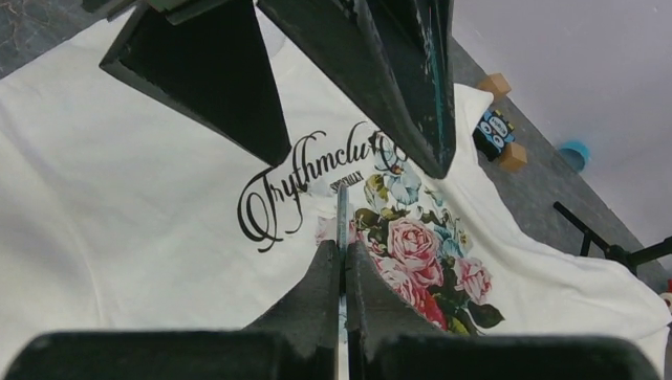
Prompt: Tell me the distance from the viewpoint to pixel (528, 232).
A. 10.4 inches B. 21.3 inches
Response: B. 21.3 inches

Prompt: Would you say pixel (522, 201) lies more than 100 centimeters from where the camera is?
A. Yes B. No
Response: B. No

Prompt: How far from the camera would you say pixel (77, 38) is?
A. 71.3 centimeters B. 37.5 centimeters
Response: B. 37.5 centimeters

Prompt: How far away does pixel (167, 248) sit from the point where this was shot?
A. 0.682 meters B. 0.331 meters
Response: B. 0.331 meters

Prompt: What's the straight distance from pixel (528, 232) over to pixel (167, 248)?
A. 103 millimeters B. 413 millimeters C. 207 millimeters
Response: B. 413 millimeters

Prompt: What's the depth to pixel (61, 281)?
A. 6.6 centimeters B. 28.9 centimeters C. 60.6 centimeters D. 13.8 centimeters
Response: B. 28.9 centimeters

